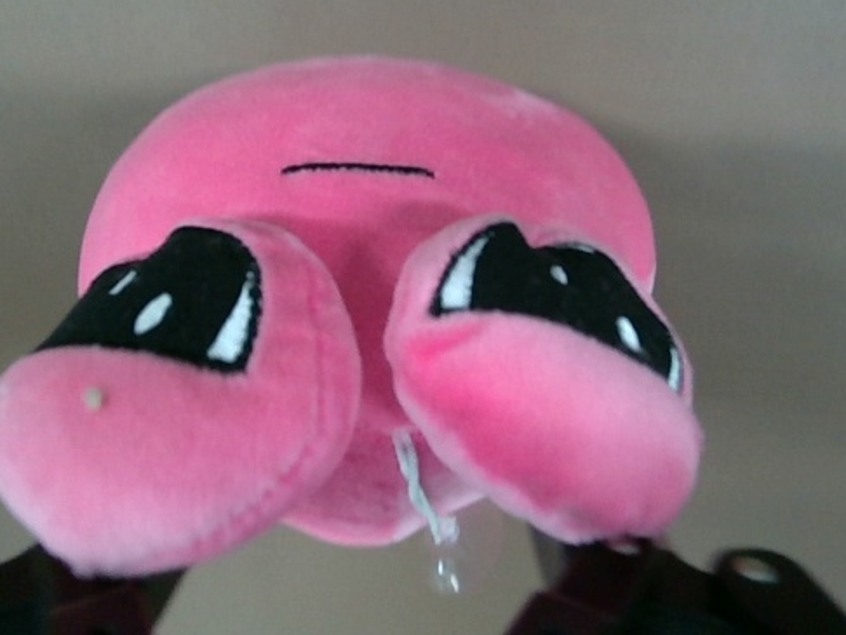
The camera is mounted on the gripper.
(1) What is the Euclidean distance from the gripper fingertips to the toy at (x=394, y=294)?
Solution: roughly 4 cm
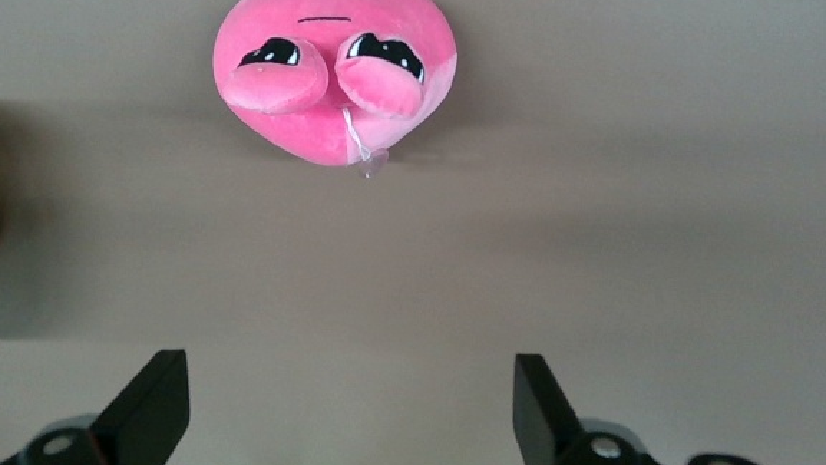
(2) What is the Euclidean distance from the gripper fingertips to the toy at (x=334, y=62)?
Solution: roughly 22 cm
